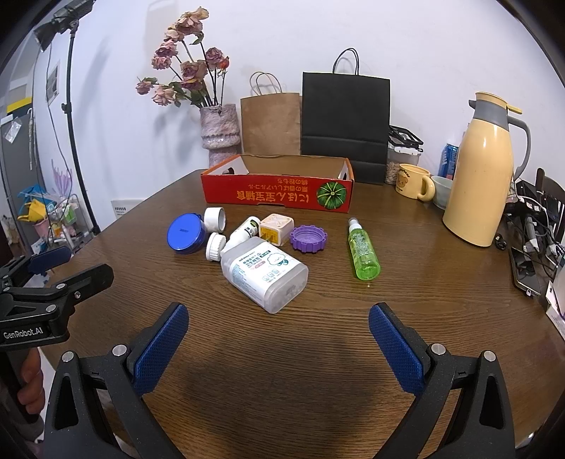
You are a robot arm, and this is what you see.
(1) From the camera's viewpoint, is the spot at pixel 351,115 closer in than the spot at pixel 337,388?
Solution: no
(2) Kindly provide the distance between the spot at pixel 337,388 and the spot at pixel 171,214. I need it in metres. Leave out the unit.
Solution: 0.458
(3) What depth would a depth sensor at the camera report for the spot at pixel 292,77 in metres? Leave out the unit.
Solution: 0.557
(4) Tell me the distance from the viewpoint to the spot at pixel 171,214. I need it in metres. Leave out the unit.
Solution: 0.448
(5) Between the spot at pixel 406,95 and the spot at pixel 281,368, which is at greater depth?
Solution: spot at pixel 406,95
(6) What's the distance from my viewpoint to the spot at pixel 151,174 in metres? Leave out the unit.
Solution: 0.881
